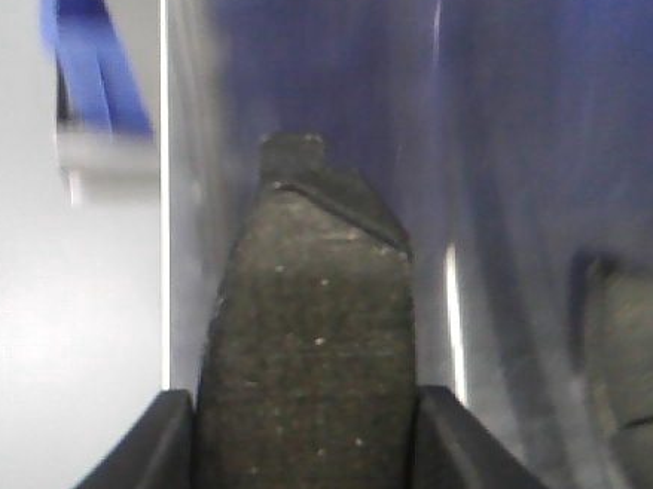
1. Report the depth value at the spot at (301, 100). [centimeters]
about 31.7 centimeters
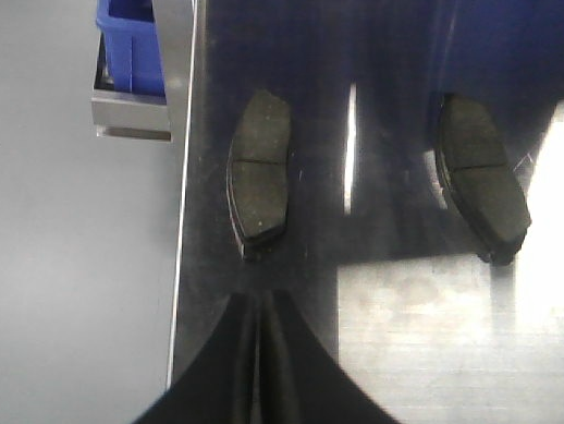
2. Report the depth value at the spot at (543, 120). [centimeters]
about 35.3 centimeters
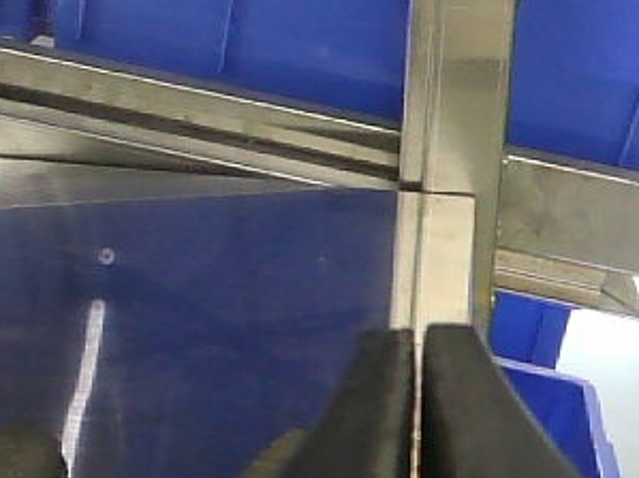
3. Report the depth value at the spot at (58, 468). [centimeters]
about 39.4 centimeters
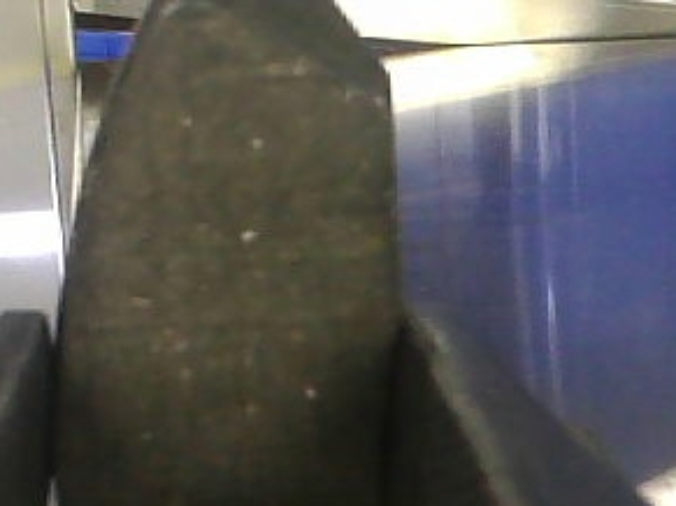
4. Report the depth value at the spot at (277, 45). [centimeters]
about 10.4 centimeters
